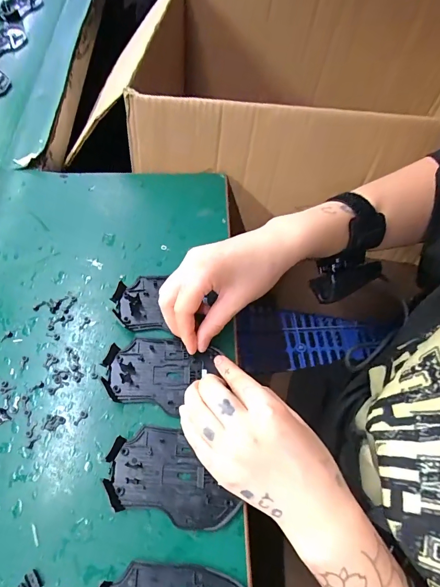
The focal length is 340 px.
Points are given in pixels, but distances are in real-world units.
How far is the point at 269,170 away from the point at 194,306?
26.0cm

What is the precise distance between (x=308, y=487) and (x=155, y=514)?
0.119 metres

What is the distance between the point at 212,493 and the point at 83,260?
0.279 m

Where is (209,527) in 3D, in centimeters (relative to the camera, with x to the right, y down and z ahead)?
(-0.9, 18.4, 23.5)

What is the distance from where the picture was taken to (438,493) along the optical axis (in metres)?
0.231

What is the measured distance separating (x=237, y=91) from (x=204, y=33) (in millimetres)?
182

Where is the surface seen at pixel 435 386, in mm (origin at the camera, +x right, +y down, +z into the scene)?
(150, 71, 256)

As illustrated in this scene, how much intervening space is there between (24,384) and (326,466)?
0.865 ft

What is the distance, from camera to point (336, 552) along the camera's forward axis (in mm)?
213

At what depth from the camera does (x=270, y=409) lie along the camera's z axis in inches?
9.30

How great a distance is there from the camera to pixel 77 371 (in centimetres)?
29.5

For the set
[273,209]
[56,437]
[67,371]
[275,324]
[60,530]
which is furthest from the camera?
[275,324]

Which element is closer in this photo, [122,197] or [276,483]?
[276,483]

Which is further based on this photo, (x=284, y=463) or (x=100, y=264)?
(x=100, y=264)

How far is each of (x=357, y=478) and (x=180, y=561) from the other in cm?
19.8

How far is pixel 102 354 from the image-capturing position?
307mm

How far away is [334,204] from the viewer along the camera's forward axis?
345 millimetres

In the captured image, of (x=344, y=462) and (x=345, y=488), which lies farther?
(x=344, y=462)

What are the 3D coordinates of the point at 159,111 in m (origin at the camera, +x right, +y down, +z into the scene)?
(-0.080, -0.209, 0.437)

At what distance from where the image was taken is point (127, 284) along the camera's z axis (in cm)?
35.4

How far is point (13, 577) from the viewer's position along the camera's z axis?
196 millimetres

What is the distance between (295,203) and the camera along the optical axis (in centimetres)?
49.9

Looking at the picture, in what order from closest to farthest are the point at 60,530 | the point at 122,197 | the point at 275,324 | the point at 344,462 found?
the point at 60,530 → the point at 344,462 → the point at 122,197 → the point at 275,324
